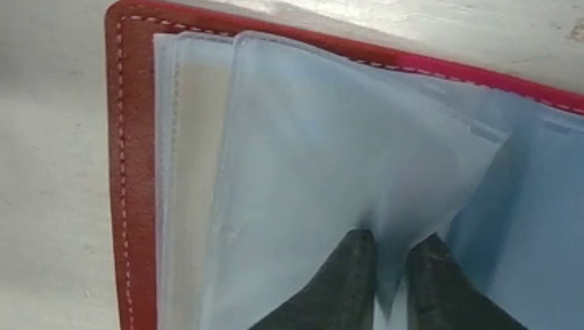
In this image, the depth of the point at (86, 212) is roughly 18 centimetres.
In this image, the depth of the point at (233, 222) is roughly 16 centimetres.
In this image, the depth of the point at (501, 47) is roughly 12 centimetres.
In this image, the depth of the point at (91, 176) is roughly 17 centimetres.
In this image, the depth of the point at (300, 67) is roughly 14 centimetres.
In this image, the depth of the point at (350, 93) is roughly 13 centimetres.
